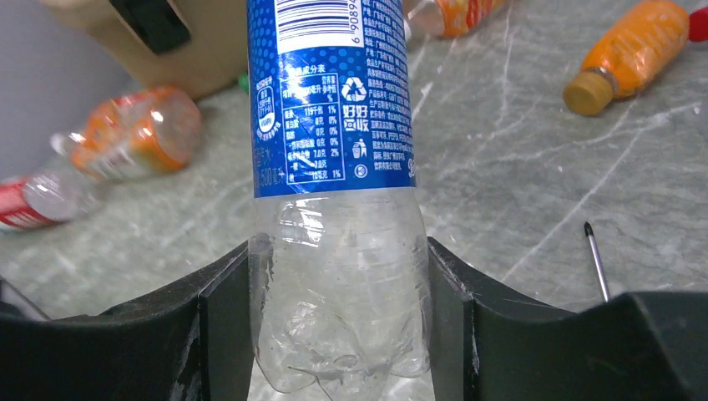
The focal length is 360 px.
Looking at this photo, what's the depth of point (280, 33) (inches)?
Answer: 4.1 inches
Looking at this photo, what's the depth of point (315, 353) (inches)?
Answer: 4.1 inches
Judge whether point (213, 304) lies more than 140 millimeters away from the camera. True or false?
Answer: False
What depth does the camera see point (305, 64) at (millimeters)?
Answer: 102 millimeters
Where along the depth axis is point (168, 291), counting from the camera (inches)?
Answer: 3.5 inches
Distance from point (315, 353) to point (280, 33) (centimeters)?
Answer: 9.3 centimeters
